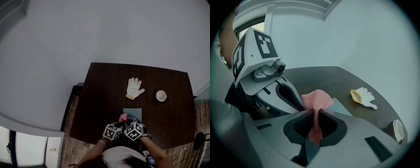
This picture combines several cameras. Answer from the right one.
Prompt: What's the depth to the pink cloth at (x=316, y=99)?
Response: 4.5 inches

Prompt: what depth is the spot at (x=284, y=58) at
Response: 15.5 inches

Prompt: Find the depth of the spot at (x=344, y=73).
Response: 18.2 inches

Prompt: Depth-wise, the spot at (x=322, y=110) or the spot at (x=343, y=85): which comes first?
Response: the spot at (x=322, y=110)

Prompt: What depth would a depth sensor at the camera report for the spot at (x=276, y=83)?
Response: 3.5 inches

